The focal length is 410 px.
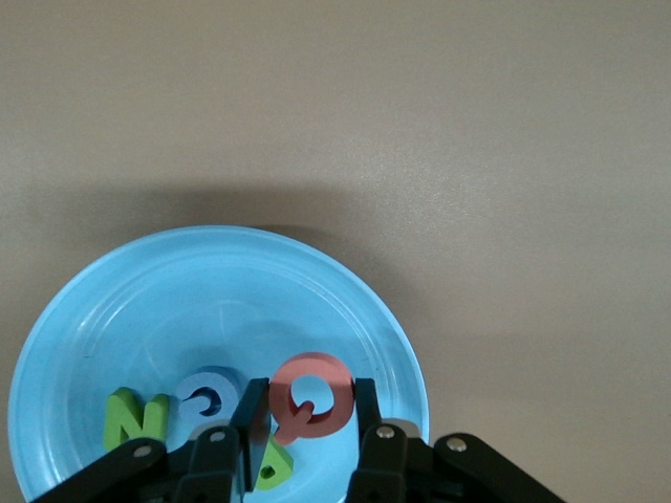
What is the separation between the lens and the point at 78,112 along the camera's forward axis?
19.7 centimetres

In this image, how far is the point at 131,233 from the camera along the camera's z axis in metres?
0.204

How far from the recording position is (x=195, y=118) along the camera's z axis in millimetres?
199

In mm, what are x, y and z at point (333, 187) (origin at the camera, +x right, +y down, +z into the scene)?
(-2, -33, 204)

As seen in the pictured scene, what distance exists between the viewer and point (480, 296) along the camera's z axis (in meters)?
0.211

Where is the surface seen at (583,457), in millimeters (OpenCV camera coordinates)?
(135, 113, 221)

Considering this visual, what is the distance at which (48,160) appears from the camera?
0.199m

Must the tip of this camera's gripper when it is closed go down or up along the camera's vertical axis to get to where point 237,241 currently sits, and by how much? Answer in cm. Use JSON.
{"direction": "up", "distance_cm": 6.5}

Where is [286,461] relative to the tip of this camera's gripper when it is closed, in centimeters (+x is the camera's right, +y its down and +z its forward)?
(-1.5, 4.7, 4.3)

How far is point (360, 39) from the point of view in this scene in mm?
197

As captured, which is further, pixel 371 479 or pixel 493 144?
pixel 493 144

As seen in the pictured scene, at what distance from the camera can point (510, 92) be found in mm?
202

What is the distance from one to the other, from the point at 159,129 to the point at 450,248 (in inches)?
6.19

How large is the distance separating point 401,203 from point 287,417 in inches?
4.49

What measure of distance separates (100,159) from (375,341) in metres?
0.163

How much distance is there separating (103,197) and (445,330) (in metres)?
0.187

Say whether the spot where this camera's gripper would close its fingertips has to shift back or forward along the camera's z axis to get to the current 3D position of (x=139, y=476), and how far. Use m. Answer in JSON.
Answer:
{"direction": "back", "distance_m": 0.063}

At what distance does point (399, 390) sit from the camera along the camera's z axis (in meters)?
0.195

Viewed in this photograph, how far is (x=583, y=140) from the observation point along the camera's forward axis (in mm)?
205

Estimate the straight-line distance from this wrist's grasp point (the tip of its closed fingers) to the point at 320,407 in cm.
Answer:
4.3

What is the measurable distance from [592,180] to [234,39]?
0.636ft

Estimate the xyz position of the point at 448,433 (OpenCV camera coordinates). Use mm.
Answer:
(60, 97, 218)

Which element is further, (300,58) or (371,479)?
(300,58)

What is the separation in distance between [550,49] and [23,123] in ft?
0.863
